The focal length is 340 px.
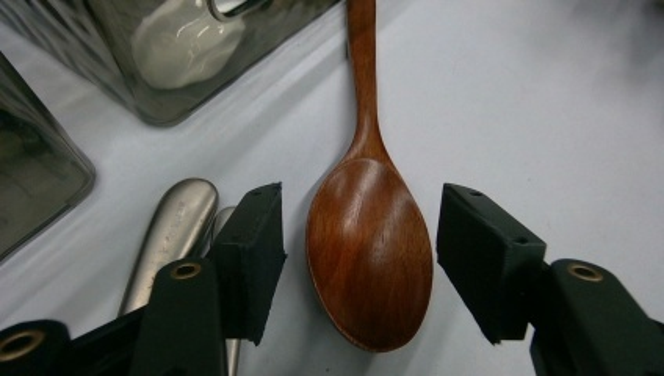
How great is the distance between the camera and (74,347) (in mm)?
53

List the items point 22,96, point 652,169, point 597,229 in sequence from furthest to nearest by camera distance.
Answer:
1. point 652,169
2. point 597,229
3. point 22,96

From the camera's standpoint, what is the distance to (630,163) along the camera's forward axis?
0.17m

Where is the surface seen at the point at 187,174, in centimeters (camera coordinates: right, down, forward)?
(-5.4, -0.5, 12.7)

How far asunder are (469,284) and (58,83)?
16.8 cm

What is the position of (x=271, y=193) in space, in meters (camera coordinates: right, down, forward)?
(-0.016, 0.001, 0.090)

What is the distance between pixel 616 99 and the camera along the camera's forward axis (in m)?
0.19

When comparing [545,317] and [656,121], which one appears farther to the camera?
[656,121]

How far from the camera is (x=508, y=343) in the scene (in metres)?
0.11

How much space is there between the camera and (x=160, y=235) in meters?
0.11

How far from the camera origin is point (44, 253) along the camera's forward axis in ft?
0.35

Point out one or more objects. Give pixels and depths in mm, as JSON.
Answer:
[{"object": "metal utensil", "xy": [168, 235], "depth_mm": 108}, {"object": "spoon bowl", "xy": [370, 251], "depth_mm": 107}]

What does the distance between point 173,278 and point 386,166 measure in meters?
0.07

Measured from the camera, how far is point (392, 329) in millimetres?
97

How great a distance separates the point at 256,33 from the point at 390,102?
0.07m

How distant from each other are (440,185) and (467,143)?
29 millimetres

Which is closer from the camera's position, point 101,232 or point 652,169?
point 101,232

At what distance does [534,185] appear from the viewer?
149 mm
